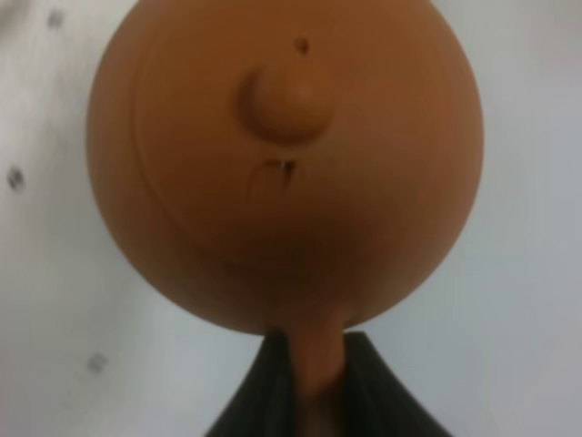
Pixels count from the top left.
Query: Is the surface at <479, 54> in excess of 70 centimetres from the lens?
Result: No.
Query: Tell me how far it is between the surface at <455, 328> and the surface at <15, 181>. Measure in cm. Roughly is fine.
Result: Taking depth into account, the surface at <455, 328> and the surface at <15, 181> are 33 centimetres apart.
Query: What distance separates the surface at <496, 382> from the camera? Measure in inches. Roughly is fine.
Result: The surface at <496, 382> is at a depth of 16 inches.
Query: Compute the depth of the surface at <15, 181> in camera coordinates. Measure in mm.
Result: The depth of the surface at <15, 181> is 226 millimetres.
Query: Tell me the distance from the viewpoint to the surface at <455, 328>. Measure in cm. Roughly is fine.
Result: The camera is separated from the surface at <455, 328> by 43 centimetres.
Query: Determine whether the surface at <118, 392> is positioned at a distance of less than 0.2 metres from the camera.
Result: No.
